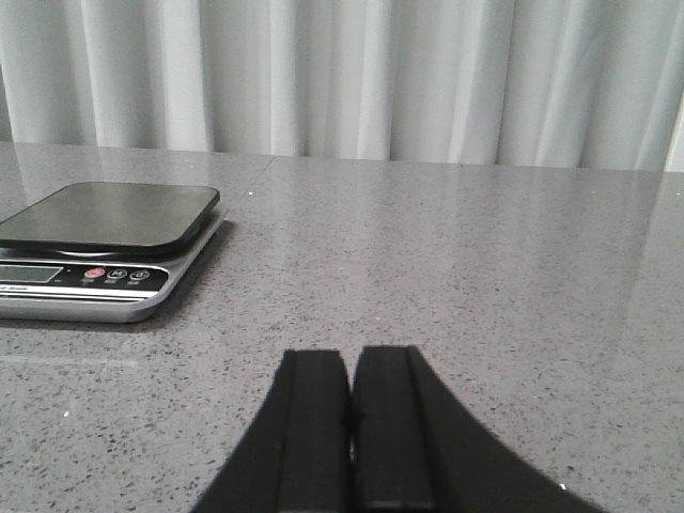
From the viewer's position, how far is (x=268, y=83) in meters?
0.765

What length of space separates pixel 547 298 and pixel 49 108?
758 mm

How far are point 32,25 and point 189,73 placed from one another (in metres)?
0.230

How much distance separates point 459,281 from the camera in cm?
40.6

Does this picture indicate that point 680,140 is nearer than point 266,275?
No

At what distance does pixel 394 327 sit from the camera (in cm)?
33.8

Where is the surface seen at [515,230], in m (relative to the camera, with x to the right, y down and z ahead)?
(0.174, -0.014, 0.520)

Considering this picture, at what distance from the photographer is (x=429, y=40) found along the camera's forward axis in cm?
73.3

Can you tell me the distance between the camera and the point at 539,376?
0.970ft

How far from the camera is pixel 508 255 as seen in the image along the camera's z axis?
0.458 metres

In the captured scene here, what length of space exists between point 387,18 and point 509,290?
46.1 cm

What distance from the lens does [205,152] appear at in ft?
2.601

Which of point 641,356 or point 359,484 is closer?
point 359,484

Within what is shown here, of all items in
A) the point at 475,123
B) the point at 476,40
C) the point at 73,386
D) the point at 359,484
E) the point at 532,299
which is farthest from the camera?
the point at 475,123

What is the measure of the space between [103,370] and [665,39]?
0.788 metres

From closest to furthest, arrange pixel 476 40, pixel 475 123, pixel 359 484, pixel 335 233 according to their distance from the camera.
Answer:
pixel 359 484 < pixel 335 233 < pixel 476 40 < pixel 475 123

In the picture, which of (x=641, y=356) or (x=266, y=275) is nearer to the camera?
(x=641, y=356)

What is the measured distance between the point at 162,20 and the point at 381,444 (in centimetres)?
78.3

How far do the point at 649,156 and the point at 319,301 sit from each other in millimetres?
639

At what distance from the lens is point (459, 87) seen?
747mm

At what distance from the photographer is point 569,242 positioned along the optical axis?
0.494 metres

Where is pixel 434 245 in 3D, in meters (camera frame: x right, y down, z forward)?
(0.087, 0.001, 0.475)

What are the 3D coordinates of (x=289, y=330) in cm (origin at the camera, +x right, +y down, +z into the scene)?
(-3.1, 5.4, 33.0)
